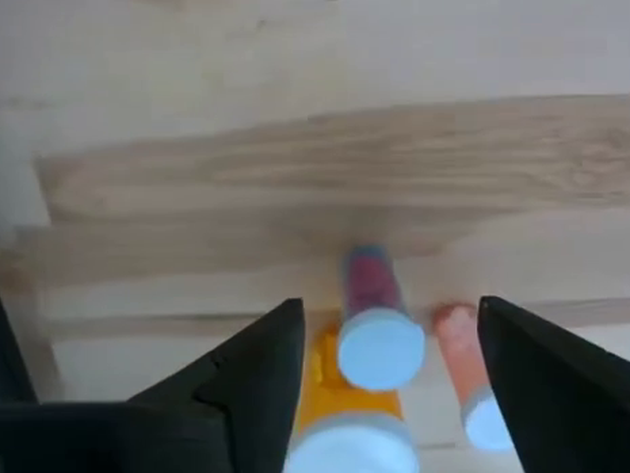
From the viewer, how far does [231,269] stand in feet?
0.637

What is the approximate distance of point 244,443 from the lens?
0.066 meters

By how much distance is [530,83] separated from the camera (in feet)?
0.526

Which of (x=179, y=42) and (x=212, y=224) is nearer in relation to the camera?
(x=179, y=42)

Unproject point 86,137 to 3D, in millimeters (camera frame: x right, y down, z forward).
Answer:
(-88, -38, 177)

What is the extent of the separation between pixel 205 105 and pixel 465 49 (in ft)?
0.325

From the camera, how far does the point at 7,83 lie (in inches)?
6.70

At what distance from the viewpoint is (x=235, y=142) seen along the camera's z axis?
0.175 metres

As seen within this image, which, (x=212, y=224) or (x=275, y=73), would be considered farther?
(x=212, y=224)

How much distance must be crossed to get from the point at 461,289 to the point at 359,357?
7.8cm

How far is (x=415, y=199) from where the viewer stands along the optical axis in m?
0.179

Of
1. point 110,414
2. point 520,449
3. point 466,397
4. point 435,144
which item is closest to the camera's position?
point 110,414

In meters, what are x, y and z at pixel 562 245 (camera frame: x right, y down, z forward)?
(0.109, 0.004, 0.183)

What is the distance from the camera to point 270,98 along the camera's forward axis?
0.550ft

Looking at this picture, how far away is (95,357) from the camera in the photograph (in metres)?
0.215

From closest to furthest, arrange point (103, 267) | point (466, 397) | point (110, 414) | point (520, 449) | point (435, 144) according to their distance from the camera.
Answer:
point (110, 414), point (520, 449), point (466, 397), point (435, 144), point (103, 267)

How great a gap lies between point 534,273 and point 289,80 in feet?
0.435

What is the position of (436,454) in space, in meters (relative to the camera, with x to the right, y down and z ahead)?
(0.065, 0.116, 0.226)

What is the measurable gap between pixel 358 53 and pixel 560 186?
98 mm

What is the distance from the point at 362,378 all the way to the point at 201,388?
0.274 feet

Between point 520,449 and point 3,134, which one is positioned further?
point 3,134

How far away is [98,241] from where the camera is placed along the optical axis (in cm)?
19.3

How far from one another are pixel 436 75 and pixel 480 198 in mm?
53
